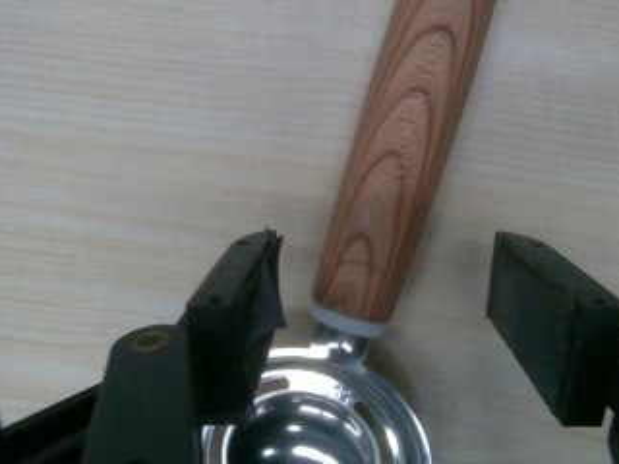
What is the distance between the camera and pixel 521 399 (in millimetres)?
124

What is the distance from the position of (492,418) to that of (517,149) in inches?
3.26

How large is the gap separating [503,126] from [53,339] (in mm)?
155

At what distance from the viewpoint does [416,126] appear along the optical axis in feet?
0.34

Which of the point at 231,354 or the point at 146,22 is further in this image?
the point at 146,22

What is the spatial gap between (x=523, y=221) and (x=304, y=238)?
0.06 meters

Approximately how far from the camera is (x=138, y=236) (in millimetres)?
133

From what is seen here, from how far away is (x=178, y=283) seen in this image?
13.4cm

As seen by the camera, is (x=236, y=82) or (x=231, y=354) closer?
(x=231, y=354)

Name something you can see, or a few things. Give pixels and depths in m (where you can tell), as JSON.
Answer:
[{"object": "shiny metal bowl", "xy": [318, 426]}, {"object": "wooden handle", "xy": [401, 153], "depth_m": 0.104}]

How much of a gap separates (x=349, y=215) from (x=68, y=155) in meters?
0.09

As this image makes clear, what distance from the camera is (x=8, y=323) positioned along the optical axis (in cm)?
14.5

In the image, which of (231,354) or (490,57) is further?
(490,57)

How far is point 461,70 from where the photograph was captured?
100 millimetres

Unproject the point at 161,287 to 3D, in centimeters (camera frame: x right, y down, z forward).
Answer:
(-4.6, 1.7, 13.5)

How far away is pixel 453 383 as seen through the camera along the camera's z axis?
0.416 feet

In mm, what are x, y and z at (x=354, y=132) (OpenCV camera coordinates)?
(13, -28, 119)

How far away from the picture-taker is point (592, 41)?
10.5 cm
